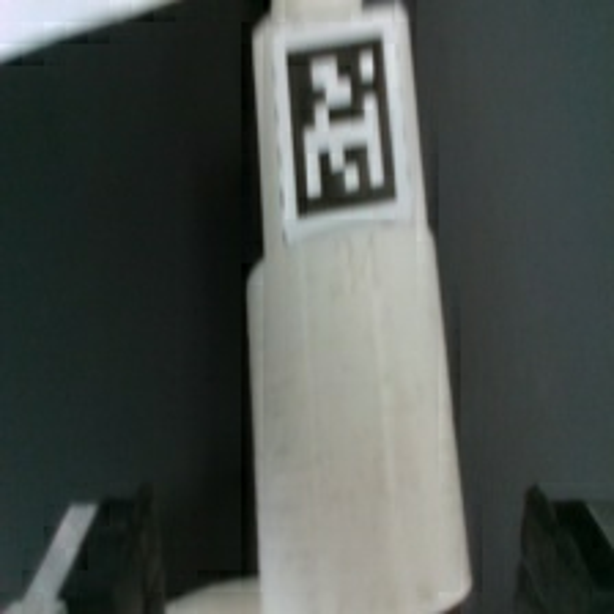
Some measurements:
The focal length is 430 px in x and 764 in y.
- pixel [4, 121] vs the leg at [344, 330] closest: the leg at [344, 330]
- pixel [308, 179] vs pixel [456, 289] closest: pixel [308, 179]
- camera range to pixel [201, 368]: 11.5 cm
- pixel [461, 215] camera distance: 12.3 cm
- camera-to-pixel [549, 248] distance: 12.5 cm
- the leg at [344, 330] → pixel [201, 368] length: 5.4 cm
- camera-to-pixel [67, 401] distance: 11.2 cm
